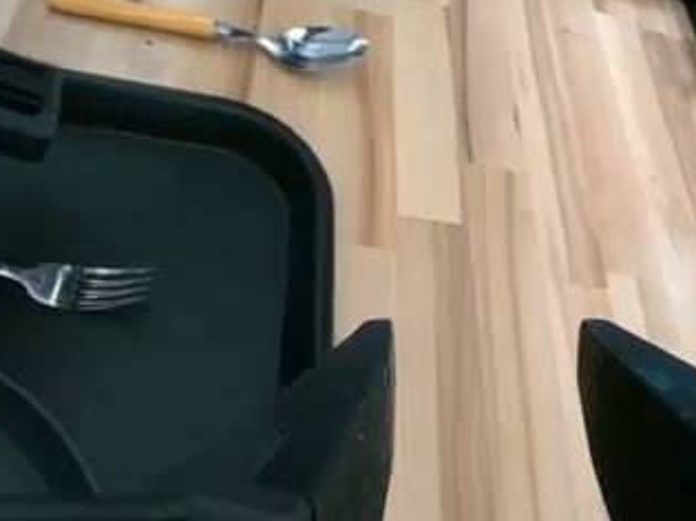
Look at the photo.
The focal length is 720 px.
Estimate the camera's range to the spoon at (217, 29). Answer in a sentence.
The photo places the spoon at (217, 29) at a depth of 472 mm.
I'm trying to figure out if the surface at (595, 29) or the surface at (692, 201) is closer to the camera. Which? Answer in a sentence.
Between the surface at (595, 29) and the surface at (692, 201), the one that comes first in depth is the surface at (692, 201).
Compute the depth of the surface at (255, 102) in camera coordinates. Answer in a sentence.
From the look of it, the surface at (255, 102) is 454 mm from the camera.
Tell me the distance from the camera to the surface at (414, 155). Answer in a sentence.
From the look of it, the surface at (414, 155) is 466 mm from the camera.
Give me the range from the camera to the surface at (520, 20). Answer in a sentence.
Relative to the camera, the surface at (520, 20) sits at a depth of 575 mm.
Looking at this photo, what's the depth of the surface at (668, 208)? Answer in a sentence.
The camera's distance to the surface at (668, 208) comes out to 503 mm.
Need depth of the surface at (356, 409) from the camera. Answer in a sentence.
Seen from the camera, the surface at (356, 409) lies at a depth of 78 mm.
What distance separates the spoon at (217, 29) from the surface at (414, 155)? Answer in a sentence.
As the crow flies, the spoon at (217, 29) to the surface at (414, 155) is 152 mm.
